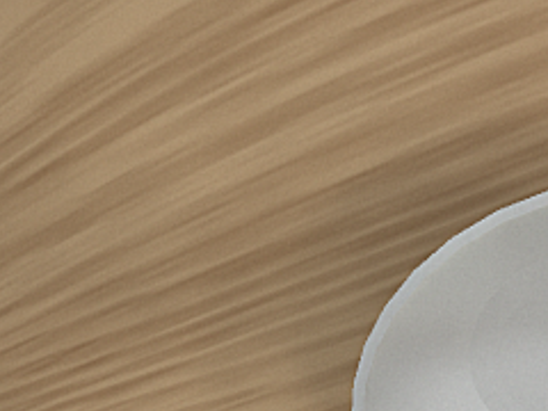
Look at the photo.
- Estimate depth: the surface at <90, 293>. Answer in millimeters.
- Roughly 224 millimeters.
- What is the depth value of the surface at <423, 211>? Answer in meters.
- Looks like 0.187 meters.
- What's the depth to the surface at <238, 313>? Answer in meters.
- Roughly 0.212 meters.
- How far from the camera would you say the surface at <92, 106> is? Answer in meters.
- It's roughly 0.201 meters from the lens.
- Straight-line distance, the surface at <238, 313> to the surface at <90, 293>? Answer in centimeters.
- They're about 5.3 centimeters apart.
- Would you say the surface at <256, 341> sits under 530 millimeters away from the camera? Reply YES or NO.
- YES
